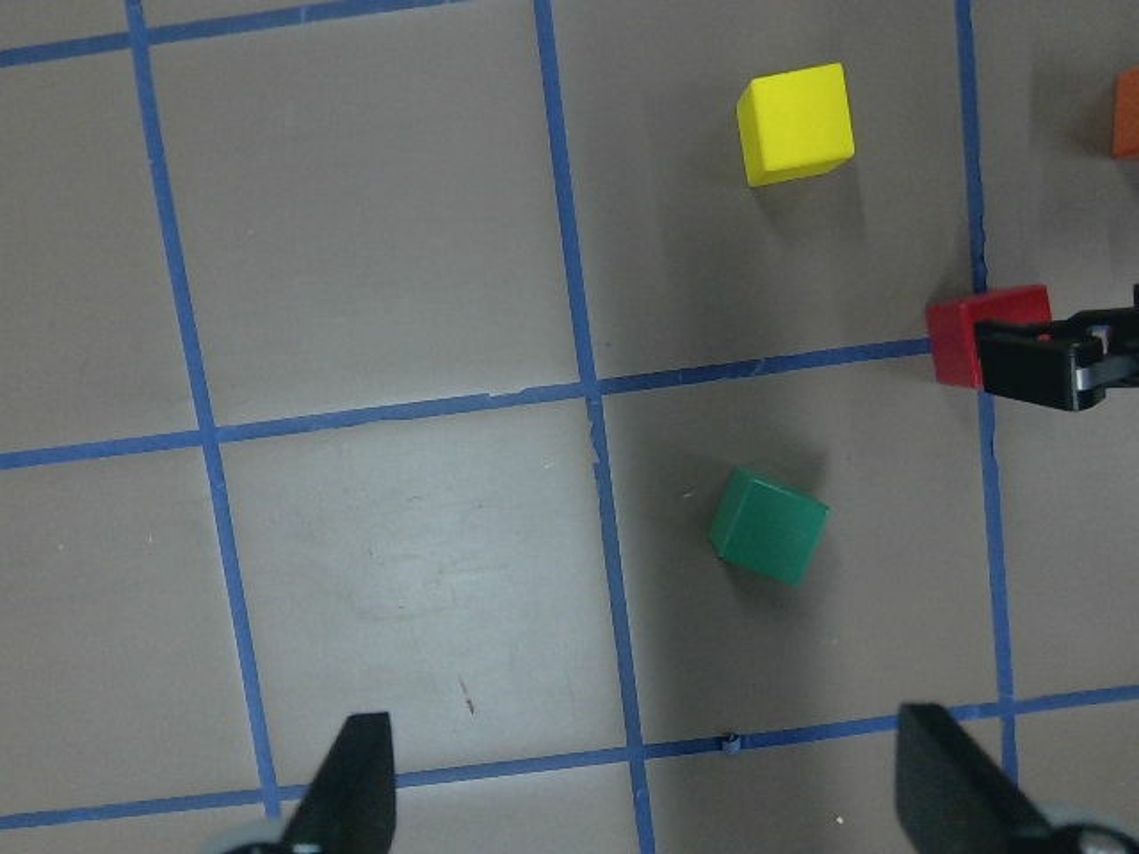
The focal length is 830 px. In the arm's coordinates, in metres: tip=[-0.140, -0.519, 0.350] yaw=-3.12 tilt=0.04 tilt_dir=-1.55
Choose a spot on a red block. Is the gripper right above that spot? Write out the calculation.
Red block: pixel (1022, 303)
Where the gripper would land: (599, 483)
Offset right in the picture ≈ 0.232 m
Offset up in the picture ≈ 0.101 m
Picture right, in the arm's axes = (cos(yaw), sin(yaw)) = (cos(-3.12), sin(-3.12)) = (-1.000, -0.022)
Picture up, in the arm's axes = (-sin(yaw), cos(yaw)) = (0.022, -1.000)
Move = offset right × picture right + offset up × picture up = 0.232 × (-1.000, -0.022) + 0.101 × (0.022, -1.000) = (-0.230, -0.106) m
New position = tip + move = (-0.140, -0.519) + (-0.230, -0.106) = (-0.370, -0.625) m
Length of the move = √((-0.230)² + (-0.106)²) = 0.253 m
Lined up (within 0.02 m)? 0.253 ≥ 0.02, so no
